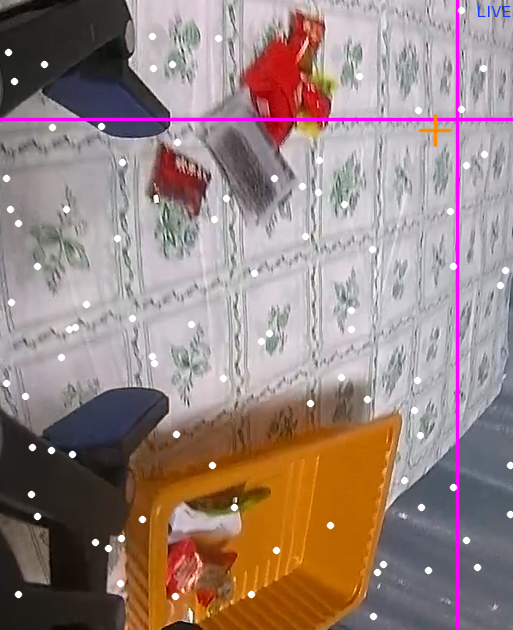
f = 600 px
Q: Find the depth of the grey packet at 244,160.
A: 14.4 inches
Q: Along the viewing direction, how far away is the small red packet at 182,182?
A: 13.5 inches
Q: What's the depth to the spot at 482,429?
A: 41.9 inches
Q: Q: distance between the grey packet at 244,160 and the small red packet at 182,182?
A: 1.8 inches
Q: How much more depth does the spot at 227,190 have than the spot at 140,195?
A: 2.0 inches
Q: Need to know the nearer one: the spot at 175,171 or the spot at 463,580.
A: The spot at 175,171
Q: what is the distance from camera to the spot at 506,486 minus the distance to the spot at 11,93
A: 38.5 inches
